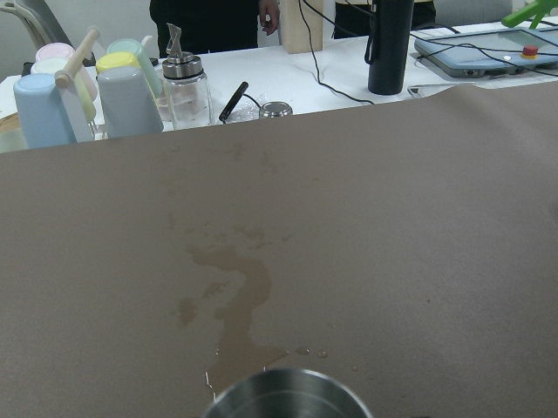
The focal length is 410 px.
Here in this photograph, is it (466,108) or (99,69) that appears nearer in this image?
(466,108)

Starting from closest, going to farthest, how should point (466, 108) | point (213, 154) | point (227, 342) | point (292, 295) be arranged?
point (227, 342) → point (292, 295) → point (213, 154) → point (466, 108)

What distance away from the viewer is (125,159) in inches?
17.77

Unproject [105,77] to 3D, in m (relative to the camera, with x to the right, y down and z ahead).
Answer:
(-0.215, -0.166, 0.502)

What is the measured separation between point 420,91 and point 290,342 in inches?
24.84

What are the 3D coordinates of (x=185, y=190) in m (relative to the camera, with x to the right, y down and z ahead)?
(-0.092, -0.021, 0.398)

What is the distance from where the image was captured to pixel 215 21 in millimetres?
1360

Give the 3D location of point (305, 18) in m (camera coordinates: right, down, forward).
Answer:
(0.065, -0.484, 1.016)

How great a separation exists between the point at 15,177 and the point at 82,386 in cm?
29.3

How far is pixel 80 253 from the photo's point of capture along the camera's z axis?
33.2 centimetres

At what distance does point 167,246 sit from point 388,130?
0.290 metres

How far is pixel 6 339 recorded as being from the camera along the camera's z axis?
268mm

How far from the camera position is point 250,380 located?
0.761ft

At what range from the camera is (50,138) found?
0.522 meters

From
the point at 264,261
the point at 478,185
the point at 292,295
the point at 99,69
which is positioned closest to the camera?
the point at 292,295

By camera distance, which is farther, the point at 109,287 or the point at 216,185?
the point at 216,185

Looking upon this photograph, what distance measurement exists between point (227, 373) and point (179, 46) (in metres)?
0.430

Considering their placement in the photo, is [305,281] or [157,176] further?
[157,176]

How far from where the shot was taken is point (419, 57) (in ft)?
3.216

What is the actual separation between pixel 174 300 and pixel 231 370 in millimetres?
72

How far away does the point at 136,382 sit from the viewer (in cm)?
23.9

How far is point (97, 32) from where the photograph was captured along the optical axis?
0.635m

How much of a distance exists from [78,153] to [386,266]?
369 millimetres
